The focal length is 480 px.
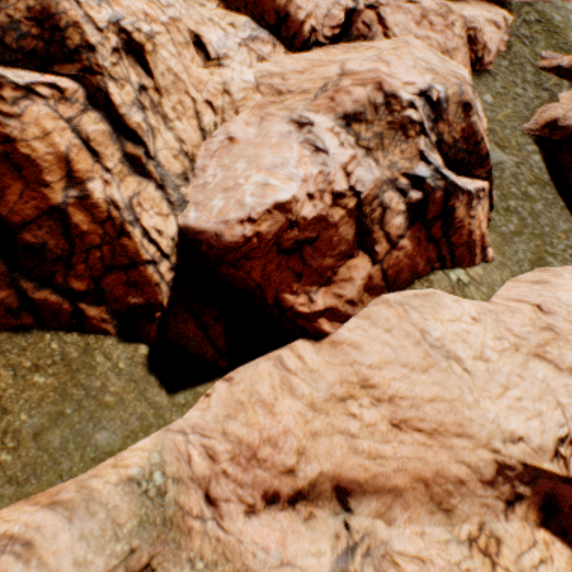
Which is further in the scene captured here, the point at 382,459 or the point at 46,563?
the point at 382,459

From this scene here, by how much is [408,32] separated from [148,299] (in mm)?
21890

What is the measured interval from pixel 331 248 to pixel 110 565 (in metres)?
11.1

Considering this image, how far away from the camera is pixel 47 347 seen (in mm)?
15489

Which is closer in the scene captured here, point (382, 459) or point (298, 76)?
point (382, 459)

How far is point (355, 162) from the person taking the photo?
17803mm

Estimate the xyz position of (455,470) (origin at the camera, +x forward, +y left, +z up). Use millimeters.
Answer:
(16371, -5329, -5670)

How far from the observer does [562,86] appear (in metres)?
31.5

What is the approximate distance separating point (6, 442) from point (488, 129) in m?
28.1

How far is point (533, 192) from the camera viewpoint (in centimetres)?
2682

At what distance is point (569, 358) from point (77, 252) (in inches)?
714

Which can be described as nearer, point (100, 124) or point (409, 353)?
point (100, 124)

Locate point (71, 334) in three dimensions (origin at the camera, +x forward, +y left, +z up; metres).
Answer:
(15.87, 6.94, -1.46)

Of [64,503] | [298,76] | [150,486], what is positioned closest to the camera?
[64,503]

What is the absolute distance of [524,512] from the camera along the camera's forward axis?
1663 centimetres

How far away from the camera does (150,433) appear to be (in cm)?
1568

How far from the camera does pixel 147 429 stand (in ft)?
51.5

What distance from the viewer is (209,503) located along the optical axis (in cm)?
1526

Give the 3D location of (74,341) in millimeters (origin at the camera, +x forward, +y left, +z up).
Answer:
(15827, 6813, -1694)

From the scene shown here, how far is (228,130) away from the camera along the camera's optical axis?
1932cm

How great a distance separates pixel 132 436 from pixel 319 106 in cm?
1391

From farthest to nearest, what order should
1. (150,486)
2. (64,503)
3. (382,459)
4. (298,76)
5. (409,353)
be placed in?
(298,76) → (409,353) → (382,459) → (150,486) → (64,503)

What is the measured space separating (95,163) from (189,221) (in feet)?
12.1
